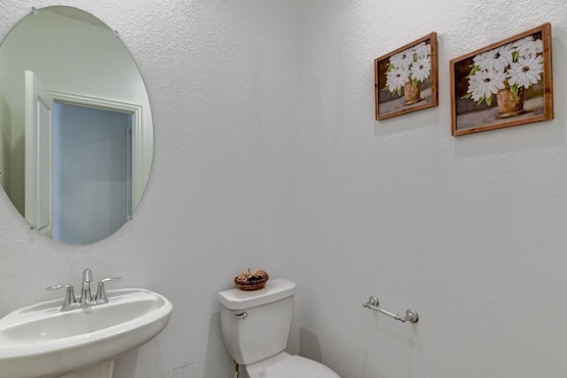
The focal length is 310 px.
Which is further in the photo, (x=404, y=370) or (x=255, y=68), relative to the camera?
(x=255, y=68)

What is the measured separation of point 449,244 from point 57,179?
157 cm

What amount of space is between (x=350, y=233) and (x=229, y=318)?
736 mm

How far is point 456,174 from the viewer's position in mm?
1193

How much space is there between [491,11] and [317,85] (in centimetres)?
91

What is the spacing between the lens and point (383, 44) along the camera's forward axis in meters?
1.48

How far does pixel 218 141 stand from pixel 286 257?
0.79 meters

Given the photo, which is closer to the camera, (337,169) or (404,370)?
(404,370)

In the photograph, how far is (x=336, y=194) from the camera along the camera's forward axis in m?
1.70

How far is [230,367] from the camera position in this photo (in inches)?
64.4

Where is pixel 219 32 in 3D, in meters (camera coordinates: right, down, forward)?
(-0.33, -0.81, 1.64)

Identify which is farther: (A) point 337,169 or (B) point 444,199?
(A) point 337,169

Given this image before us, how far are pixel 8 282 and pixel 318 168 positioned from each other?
1.44 meters

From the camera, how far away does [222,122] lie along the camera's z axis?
1.63m

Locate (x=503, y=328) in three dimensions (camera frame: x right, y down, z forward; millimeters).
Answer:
(762, 483, 1048)

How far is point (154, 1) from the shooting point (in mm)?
1441

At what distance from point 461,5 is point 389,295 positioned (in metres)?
1.24

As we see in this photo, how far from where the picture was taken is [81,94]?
132 cm

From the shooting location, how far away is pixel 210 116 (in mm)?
1602

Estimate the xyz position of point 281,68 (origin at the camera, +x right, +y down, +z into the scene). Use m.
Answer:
(-0.01, -0.71, 1.86)

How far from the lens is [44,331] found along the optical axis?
1.11 meters
